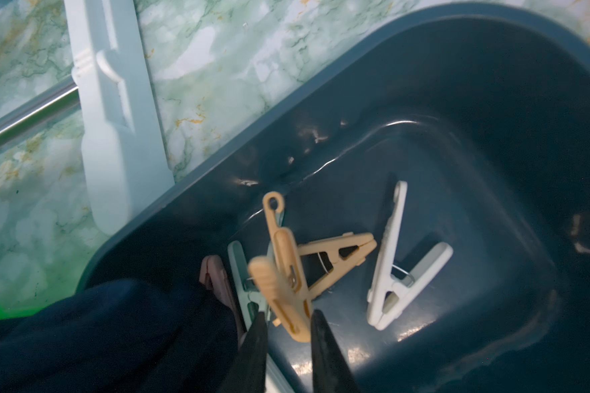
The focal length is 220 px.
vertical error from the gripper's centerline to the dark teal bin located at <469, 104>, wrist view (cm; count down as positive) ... -7.6
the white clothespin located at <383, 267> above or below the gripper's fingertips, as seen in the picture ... above
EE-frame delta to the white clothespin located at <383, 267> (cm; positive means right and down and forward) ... (5.5, 0.0, 3.2)
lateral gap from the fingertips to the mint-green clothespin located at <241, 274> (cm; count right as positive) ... -2.6
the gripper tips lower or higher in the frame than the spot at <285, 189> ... lower
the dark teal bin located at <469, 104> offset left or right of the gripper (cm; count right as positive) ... 9.5
